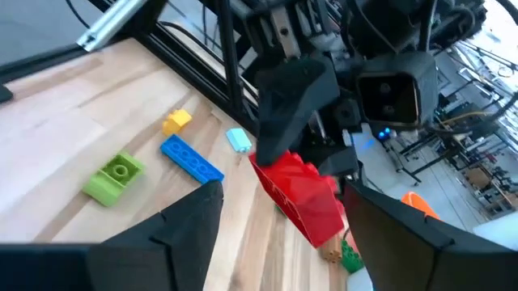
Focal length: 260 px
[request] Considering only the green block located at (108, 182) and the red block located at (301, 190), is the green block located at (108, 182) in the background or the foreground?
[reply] the background
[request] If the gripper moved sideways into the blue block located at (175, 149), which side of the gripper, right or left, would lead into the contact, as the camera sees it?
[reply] left
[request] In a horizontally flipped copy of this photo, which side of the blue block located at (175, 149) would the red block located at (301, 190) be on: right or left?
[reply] left
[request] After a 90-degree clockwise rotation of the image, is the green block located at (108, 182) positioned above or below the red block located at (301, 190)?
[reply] above
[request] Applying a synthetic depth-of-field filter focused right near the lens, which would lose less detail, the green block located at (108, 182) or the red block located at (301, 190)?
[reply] the red block
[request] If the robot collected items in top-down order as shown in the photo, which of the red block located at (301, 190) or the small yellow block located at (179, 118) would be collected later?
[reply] the red block
